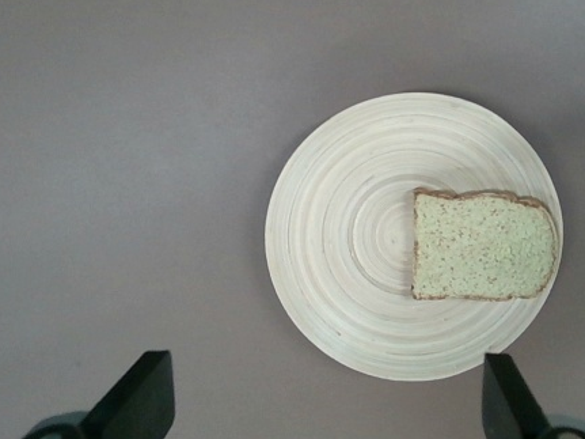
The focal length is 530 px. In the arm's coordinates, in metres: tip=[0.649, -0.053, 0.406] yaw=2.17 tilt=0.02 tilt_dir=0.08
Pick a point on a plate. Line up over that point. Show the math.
Plate: pixel (340, 239)
Going straight down, the gripper lands at: (354, 206)
Error right in the picture: about -0.016 m
Error up in the picture: about -0.035 m
Picture right, in the arm's axes = (cos(yaw), sin(yaw)) = (cos(2.17), sin(2.17)) = (-0.564, 0.826)
Picture up, in the arm's axes = (-sin(yaw), cos(yaw)) = (-0.826, -0.564)
Move = error right * picture right + error up * picture up = -0.016 * (-0.564, 0.826) + (-0.035) * (-0.826, -0.564) = (0.038, 0.007) m
New position = tip + move = (0.649, -0.053) + (0.038, 0.007) = (0.687, -0.046) m
Length of the move = sqrt(0.038^2 + 0.007^2) = 0.039 m
Lined up to begin with (within 0.02 m)? 0.039 >= 0.02, so no
